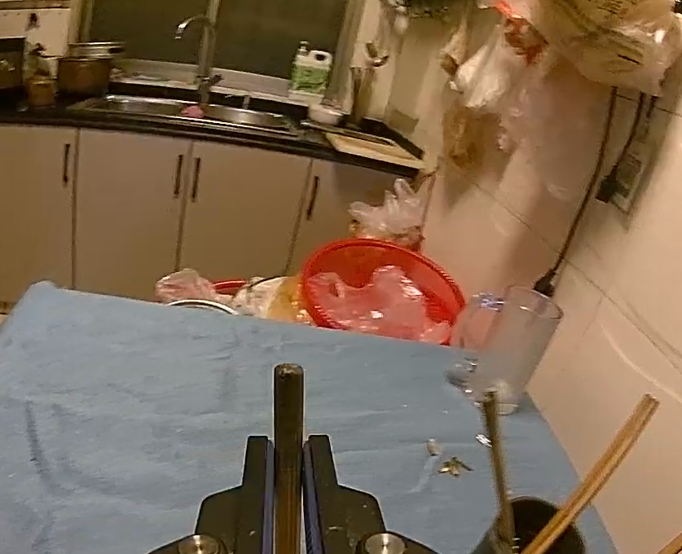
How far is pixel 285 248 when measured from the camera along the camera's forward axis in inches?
64.34

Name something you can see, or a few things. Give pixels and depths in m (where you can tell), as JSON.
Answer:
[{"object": "red basket", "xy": [379, 285], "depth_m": 0.922}, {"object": "dark brown chopstick", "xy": [287, 546]}, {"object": "plain blue cloth", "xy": [118, 440], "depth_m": 0.406}, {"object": "black holder", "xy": [550, 546], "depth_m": 0.326}]

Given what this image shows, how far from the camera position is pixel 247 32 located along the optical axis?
1.887 meters

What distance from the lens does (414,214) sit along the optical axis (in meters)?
1.358

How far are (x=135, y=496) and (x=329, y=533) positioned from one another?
35.0cm

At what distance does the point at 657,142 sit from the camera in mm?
612

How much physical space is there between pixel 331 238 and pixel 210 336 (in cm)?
106.7

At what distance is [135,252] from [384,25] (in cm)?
129.1

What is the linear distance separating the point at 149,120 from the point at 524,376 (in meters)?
1.284

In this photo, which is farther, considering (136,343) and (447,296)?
(447,296)

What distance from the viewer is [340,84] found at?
196.4 cm

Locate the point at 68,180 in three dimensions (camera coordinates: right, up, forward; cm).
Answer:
(-85.9, 32.8, 140.9)

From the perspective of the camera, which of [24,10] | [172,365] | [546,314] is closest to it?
[172,365]

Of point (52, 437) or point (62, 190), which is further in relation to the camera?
point (62, 190)

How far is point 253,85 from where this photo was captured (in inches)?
76.82

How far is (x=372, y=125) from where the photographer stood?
1.893 meters

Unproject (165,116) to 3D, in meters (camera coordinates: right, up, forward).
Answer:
(-0.542, 0.521, 1.461)

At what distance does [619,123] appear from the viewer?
2.248 feet
